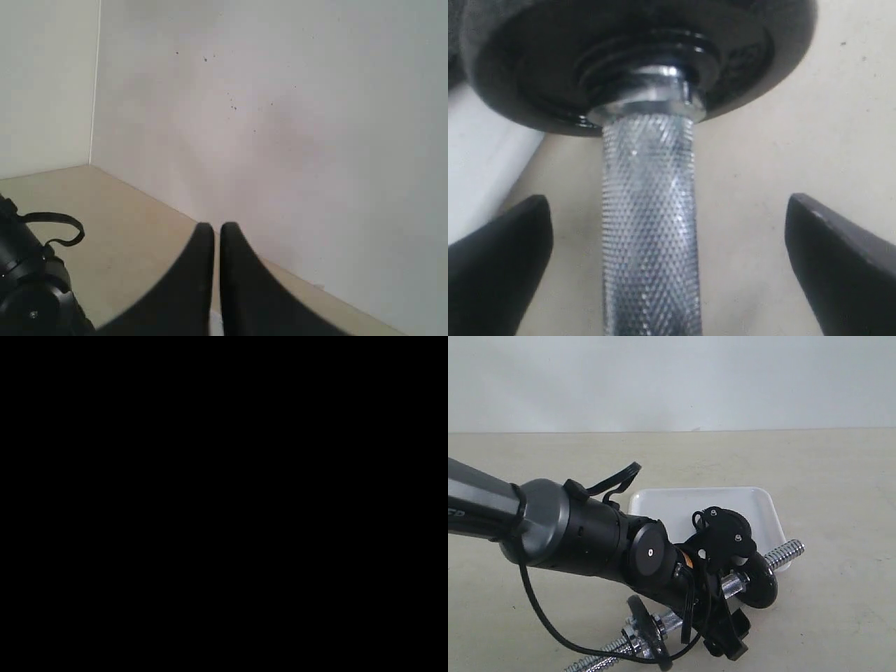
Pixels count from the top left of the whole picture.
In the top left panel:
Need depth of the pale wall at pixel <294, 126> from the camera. Approximately 72.1 centimeters.
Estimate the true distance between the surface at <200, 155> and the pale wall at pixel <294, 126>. Approximately 27.2 centimeters.
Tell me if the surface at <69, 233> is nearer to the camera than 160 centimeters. Yes
